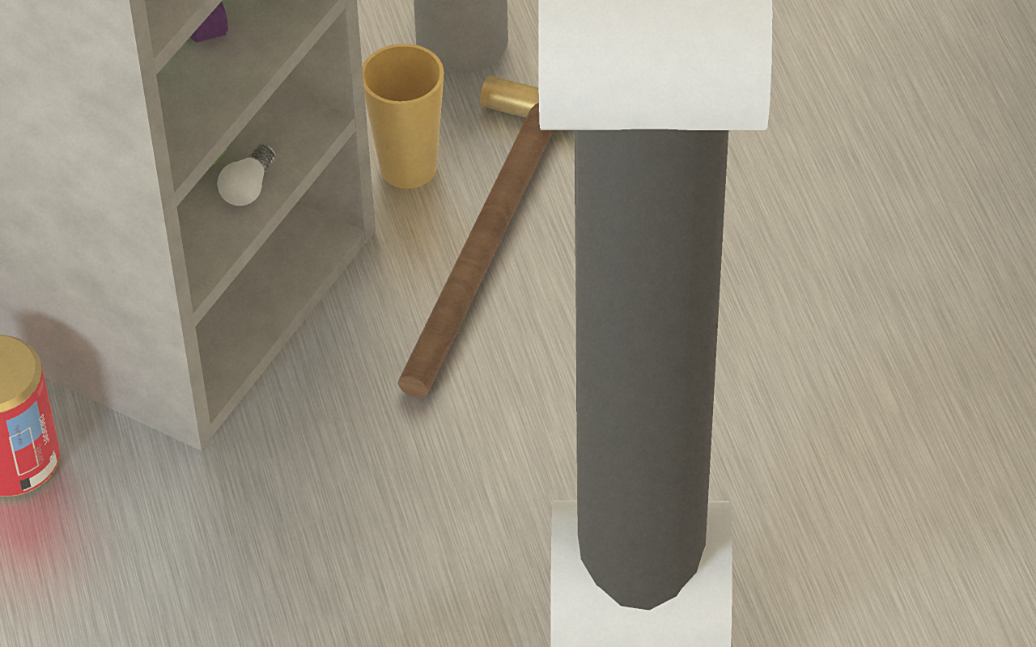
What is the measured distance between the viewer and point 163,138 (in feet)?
6.98

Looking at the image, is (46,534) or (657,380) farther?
(46,534)

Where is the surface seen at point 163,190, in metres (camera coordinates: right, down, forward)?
(-0.243, -0.091, 2.156)

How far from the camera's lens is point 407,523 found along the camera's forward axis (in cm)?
233.6

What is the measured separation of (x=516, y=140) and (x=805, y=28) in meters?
0.28

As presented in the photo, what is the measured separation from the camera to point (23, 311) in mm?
2373

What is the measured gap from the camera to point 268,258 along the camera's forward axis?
8.145 feet

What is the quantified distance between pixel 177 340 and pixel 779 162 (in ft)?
1.82

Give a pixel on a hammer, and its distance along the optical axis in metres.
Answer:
[480, 234], 2.481 metres

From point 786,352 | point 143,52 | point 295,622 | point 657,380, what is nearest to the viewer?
point 657,380

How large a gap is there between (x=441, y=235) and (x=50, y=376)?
1.089ft

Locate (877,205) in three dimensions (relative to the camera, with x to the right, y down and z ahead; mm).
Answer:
(289, -95, 2526)

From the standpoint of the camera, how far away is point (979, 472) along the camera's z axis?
7.730ft

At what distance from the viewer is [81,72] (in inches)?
82.62

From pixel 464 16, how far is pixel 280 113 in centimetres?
24.1

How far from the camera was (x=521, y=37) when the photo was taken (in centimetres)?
265.2

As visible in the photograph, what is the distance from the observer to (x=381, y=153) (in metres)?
2.52

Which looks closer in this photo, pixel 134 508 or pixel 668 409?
pixel 668 409
